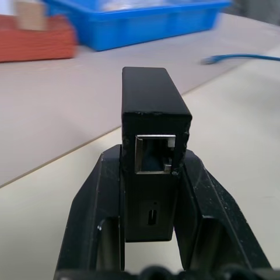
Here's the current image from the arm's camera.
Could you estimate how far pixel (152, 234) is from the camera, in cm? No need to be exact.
8
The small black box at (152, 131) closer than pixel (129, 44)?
Yes.
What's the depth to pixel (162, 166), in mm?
72
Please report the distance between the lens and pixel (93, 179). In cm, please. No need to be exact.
7
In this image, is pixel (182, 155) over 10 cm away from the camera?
No.
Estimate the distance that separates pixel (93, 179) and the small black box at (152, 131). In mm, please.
24
